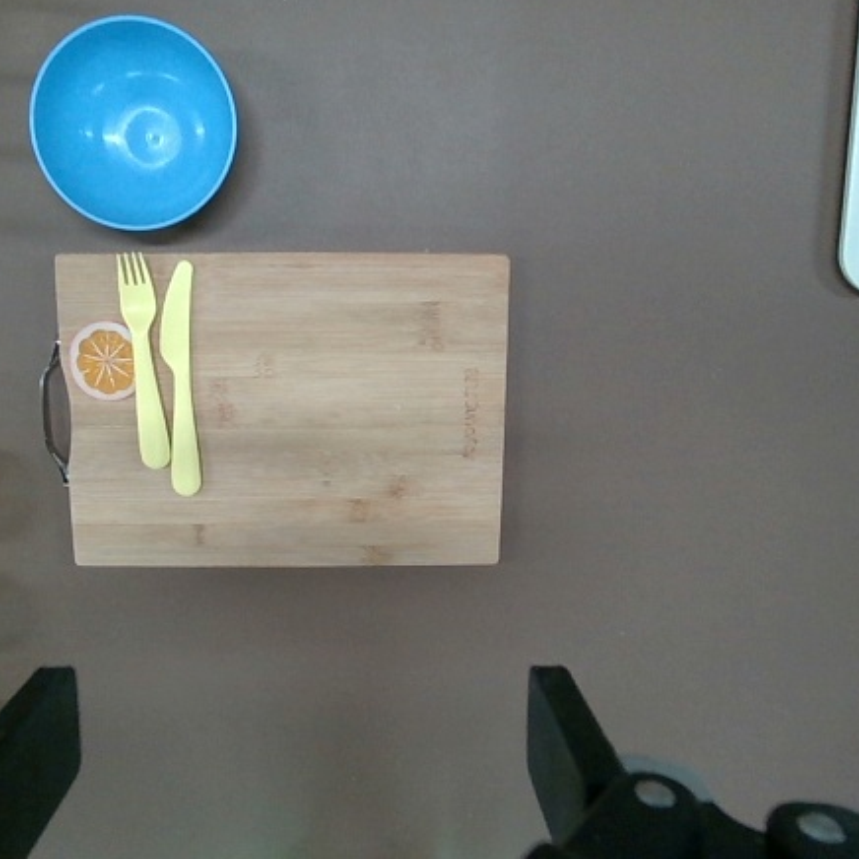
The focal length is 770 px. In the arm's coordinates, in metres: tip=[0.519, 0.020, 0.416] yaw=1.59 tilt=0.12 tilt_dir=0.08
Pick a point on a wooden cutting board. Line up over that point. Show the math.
Wooden cutting board: at (349, 371)
Where the gripper would land: (335, 367)
Offset right in the picture: about 0.011 m
Offset up in the picture: about -0.003 m
Picture right, in the arm's axes = (cos(yaw), sin(yaw)) = (cos(1.59), sin(1.59)) = (-0.019, 1.000)
Picture up, in the arm's axes = (-sin(yaw), cos(yaw)) = (-1.000, -0.019)
Move = offset right * picture right + offset up * picture up = 0.011 * (-0.019, 1.000) + (-0.003) * (-1.000, -0.019) = (0.003, 0.011) m
New position = tip + move = (0.519, 0.020) + (0.003, 0.011) = (0.522, 0.031) m
Distance to move = sqrt(0.003^2 + 0.011^2) = 0.011 m
Lined up already (within 0.02 m)? 0.011 < 0.02, so yes
